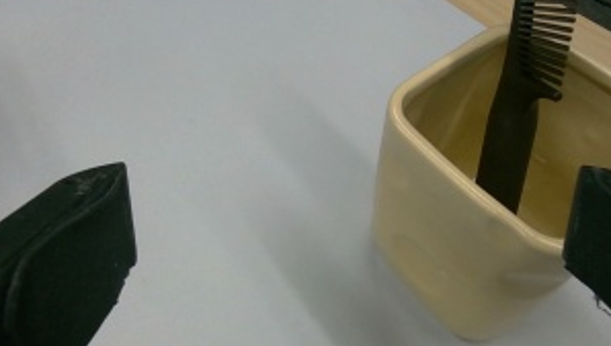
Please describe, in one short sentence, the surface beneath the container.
The container stands on a smooth, pale grey surface.

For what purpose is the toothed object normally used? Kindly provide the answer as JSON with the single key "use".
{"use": "combing hair"}

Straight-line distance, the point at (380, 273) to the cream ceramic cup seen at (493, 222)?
About 11.3 centimeters.

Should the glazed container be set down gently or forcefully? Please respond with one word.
Gently

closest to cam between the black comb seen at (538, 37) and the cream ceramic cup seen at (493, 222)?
The cream ceramic cup.

